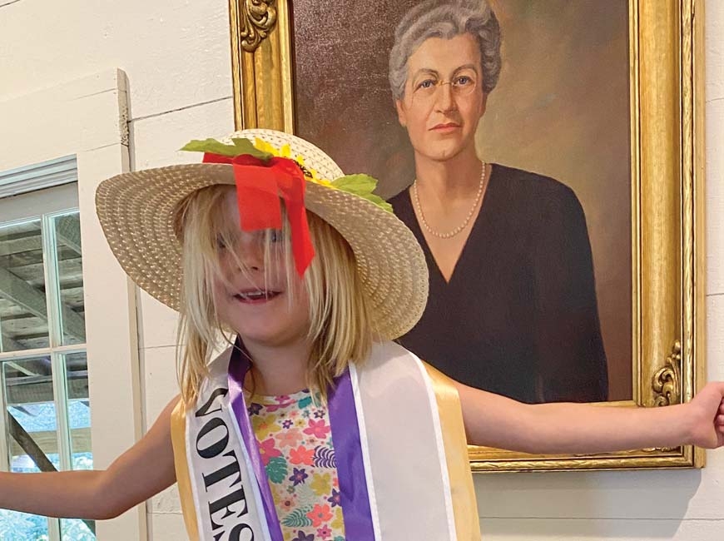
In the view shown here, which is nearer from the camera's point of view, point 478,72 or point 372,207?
point 372,207

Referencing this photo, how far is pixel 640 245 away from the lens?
1.10m

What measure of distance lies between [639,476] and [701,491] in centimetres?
8

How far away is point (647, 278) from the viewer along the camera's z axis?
1.09 m

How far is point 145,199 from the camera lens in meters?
0.98

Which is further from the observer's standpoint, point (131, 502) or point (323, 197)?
point (131, 502)

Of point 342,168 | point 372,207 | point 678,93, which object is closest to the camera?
point 372,207

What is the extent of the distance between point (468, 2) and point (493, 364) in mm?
532

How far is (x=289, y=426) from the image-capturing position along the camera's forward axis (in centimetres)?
97

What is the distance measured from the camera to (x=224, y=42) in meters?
1.43

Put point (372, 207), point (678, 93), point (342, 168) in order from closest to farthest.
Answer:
1. point (372, 207)
2. point (678, 93)
3. point (342, 168)

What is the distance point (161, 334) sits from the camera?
4.81 feet

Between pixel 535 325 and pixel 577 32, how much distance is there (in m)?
0.41

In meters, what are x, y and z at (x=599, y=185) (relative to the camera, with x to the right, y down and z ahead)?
(0.33, -0.12, 1.12)

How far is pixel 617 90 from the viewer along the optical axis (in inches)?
43.9

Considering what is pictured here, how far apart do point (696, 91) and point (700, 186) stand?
0.13 meters

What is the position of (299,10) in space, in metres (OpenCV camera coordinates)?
(-0.10, -0.43, 1.34)

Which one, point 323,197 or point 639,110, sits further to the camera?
point 639,110

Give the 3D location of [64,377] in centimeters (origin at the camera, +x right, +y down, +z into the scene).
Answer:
(-63, 22, 172)

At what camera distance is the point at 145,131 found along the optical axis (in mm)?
1499

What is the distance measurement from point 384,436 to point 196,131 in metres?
0.75

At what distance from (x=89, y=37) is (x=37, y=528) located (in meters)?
1.05

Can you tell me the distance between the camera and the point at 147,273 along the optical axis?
1.06 meters
